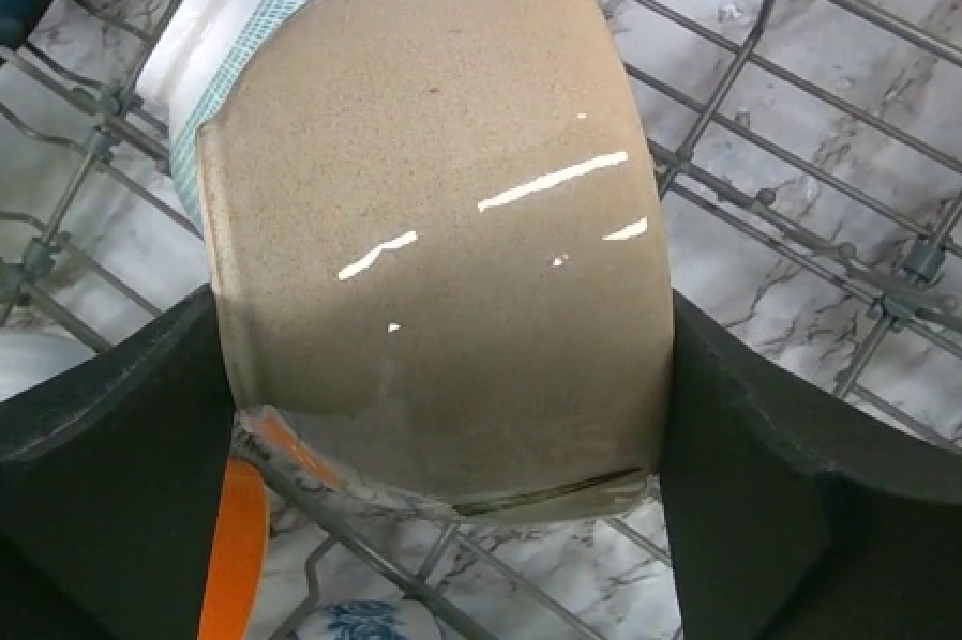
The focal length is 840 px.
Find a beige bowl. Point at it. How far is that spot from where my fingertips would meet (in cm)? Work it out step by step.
Where the fingertips would meet: pixel (446, 305), depth ≈ 14.9 cm
Beige bowl: pixel (438, 242), depth ≈ 12.0 cm
Ahead = object depth - fingertip depth = 12.0 - 14.9 = -2.9 cm
Right of the fingertips ≈ 0.0 cm
Down from the fingertips ≈ -1.3 cm
Distance = √(ahead² + right² + down²) = √((-2.9)² + 0.0² + (-1.3)²) = 3.2 cm
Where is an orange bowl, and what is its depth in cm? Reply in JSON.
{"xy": [243, 521], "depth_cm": 28.0}
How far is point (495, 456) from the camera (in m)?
0.13
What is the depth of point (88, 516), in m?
0.09
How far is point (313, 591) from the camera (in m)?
0.29
